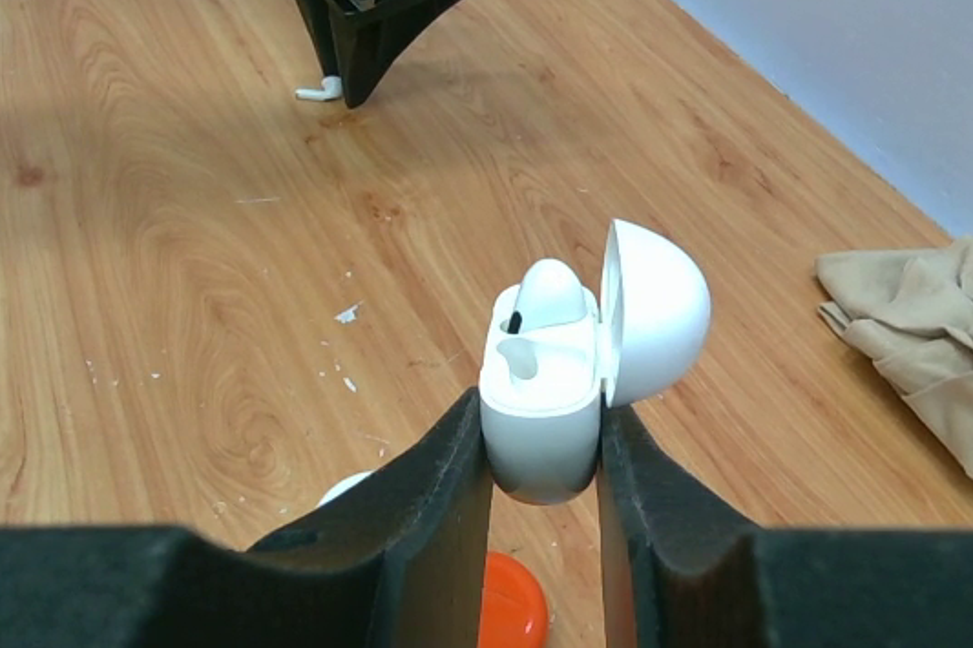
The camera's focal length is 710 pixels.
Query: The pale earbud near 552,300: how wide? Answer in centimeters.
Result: 1.2 cm
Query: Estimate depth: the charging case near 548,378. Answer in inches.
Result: 4.6 in
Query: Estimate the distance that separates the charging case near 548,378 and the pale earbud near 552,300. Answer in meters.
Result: 0.019 m
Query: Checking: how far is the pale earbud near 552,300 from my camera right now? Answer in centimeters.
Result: 13.2 cm
